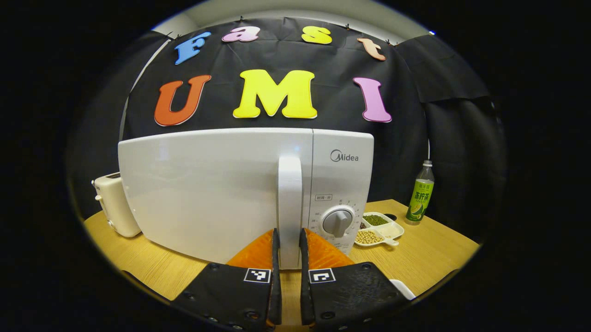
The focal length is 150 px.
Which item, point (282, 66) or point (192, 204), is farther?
point (282, 66)

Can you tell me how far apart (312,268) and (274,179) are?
0.093m

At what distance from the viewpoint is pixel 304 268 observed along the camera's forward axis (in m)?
0.073

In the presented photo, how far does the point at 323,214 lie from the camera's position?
0.478 ft

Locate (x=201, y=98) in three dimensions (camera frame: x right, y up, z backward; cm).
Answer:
(-40.5, 34.2, -48.0)

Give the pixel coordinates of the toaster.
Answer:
(113, 203)

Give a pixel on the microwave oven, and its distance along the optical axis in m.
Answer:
[217, 193], 0.135 m

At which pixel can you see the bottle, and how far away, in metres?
(418, 200), 0.289 metres

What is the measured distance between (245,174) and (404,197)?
88.3 centimetres

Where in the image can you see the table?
(434, 253)

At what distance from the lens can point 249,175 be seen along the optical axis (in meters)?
0.134

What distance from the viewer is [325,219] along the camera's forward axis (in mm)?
144

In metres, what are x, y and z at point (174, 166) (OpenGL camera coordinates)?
(-0.134, 0.002, -0.125)

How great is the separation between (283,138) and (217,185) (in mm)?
84

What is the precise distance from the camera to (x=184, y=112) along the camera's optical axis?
466mm

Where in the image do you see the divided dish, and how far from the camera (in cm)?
[381, 228], 29.4 cm

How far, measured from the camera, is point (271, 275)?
0.064 meters

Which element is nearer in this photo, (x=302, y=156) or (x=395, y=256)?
(x=302, y=156)

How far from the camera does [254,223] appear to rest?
142 millimetres

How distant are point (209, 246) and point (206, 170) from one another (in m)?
0.120

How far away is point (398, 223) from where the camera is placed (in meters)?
0.318

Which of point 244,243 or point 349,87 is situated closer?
point 244,243
